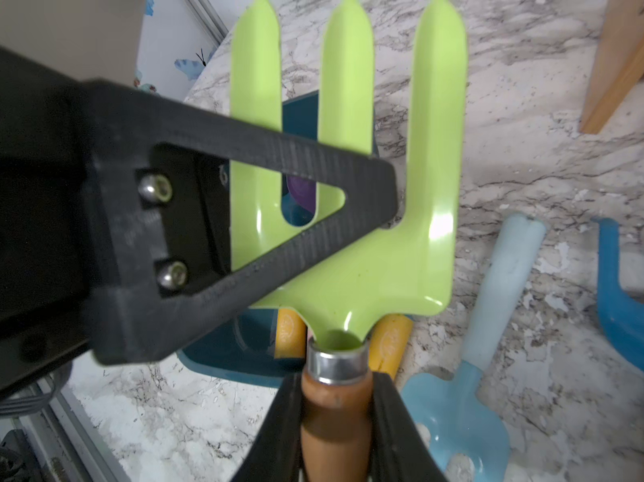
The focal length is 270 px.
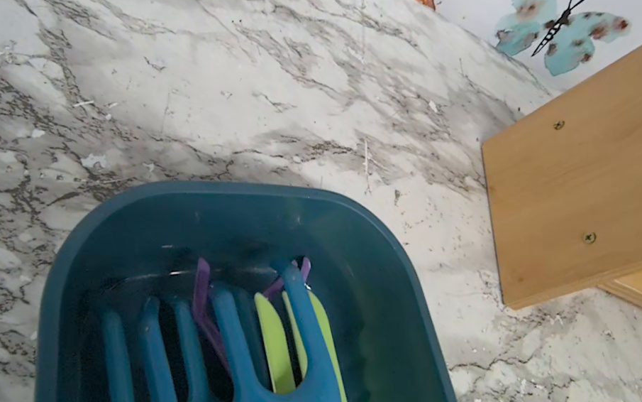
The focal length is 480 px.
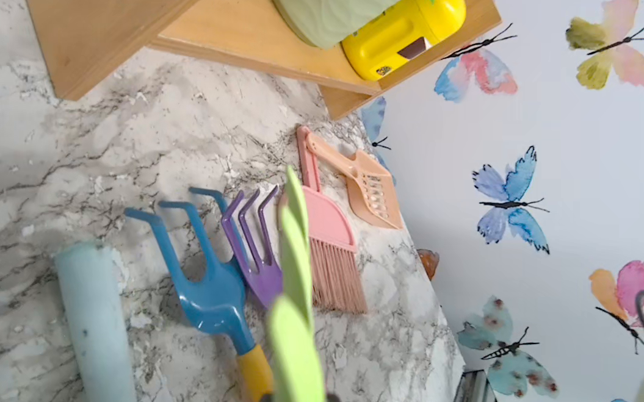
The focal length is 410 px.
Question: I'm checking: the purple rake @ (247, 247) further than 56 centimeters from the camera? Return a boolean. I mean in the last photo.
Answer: false

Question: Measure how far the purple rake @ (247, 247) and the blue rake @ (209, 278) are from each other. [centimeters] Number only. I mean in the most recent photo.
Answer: 5.9

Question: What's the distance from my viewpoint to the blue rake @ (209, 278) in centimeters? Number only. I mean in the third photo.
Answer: 25.8

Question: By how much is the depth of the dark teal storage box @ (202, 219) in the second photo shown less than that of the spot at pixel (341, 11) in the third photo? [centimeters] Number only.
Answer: 12.4

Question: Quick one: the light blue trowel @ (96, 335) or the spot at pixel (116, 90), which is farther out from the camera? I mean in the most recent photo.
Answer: spot at pixel (116, 90)

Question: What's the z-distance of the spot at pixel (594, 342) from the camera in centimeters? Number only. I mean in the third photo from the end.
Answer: 15.8

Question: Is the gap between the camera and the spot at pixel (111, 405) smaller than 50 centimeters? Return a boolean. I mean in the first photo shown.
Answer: true

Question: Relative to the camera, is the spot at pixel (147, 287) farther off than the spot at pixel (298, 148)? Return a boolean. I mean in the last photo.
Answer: false

